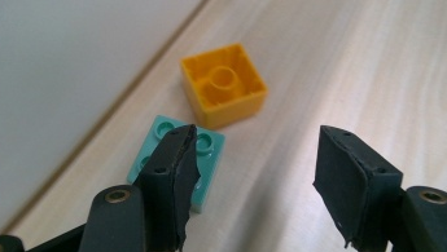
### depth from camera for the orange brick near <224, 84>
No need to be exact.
Close to 14 cm.

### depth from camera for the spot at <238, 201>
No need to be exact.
Close to 13 cm.

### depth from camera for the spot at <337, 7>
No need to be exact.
Close to 19 cm.

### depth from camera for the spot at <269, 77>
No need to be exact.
Close to 16 cm.

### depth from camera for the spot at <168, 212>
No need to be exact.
Close to 7 cm.

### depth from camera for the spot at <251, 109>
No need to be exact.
Close to 14 cm.

